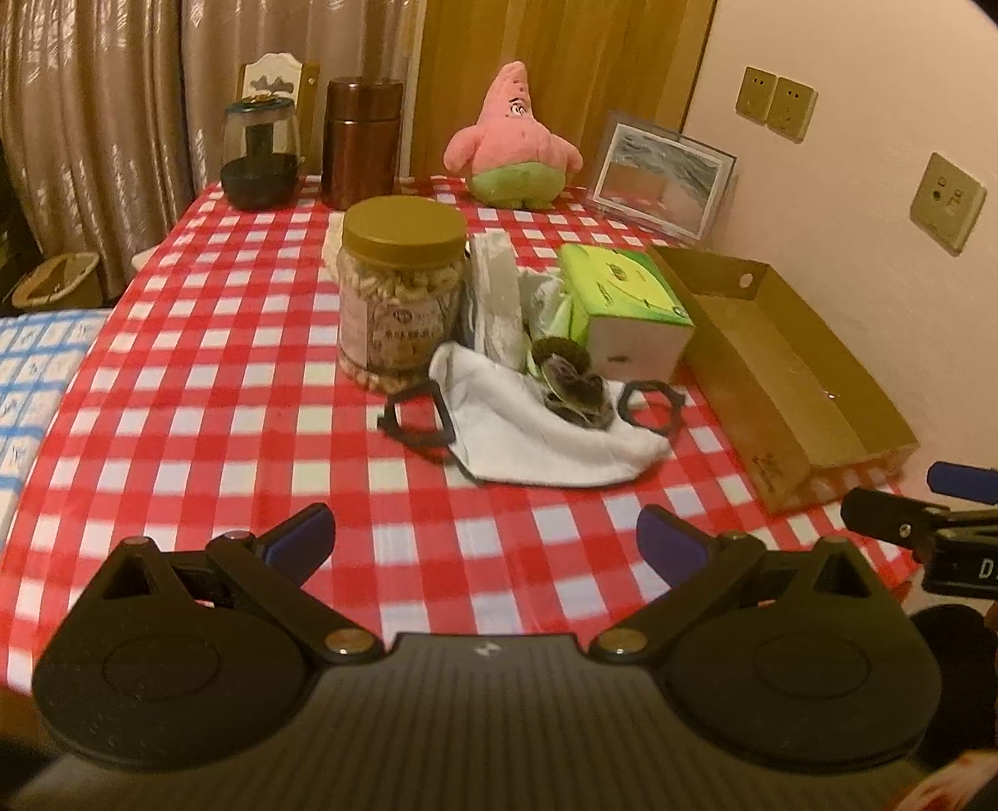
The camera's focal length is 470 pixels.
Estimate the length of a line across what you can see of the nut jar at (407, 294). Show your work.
Real span ≈ 9.0 cm
Endpoints: (340, 293), (459, 295)
Span in the image = √((459 - 340)² + (295 - 293)²) = 119 px
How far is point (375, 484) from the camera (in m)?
0.317
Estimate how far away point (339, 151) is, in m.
0.571
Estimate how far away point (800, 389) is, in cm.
46.5
